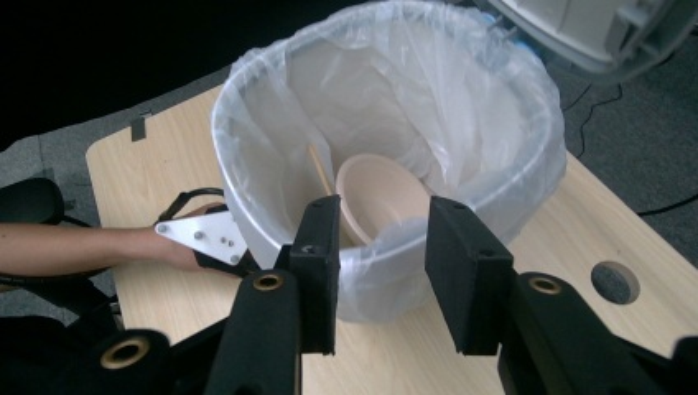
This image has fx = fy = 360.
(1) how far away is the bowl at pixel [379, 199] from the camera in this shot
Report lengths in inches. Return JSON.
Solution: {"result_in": 16.4}
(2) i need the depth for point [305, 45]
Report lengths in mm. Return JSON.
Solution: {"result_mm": 270}
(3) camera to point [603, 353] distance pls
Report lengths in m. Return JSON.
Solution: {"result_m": 0.052}
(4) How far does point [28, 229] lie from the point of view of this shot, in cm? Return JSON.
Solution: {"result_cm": 37.8}
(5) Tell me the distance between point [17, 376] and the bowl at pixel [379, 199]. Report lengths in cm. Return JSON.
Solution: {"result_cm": 47.9}
